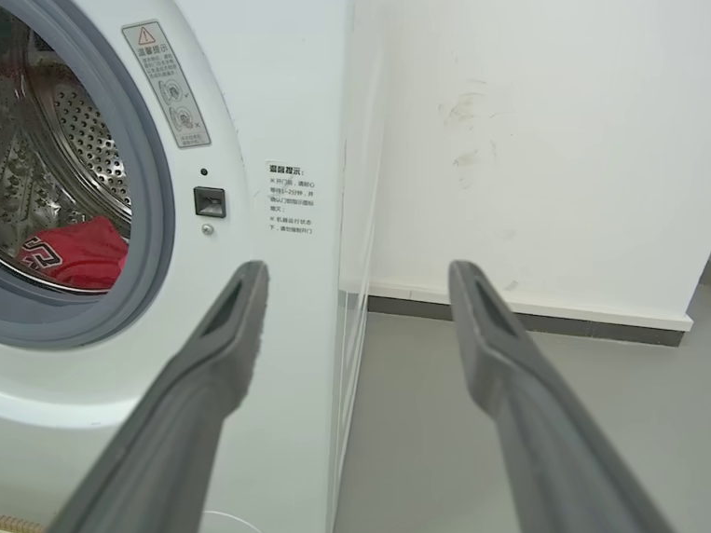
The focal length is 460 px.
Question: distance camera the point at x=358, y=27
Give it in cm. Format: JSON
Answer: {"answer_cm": 28.0}

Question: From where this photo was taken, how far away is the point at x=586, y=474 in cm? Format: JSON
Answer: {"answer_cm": 6.4}

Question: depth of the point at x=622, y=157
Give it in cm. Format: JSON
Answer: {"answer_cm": 84.5}

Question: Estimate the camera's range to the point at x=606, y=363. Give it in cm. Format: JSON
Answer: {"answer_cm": 95.3}

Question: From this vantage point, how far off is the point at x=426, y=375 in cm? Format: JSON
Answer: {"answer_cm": 90.3}

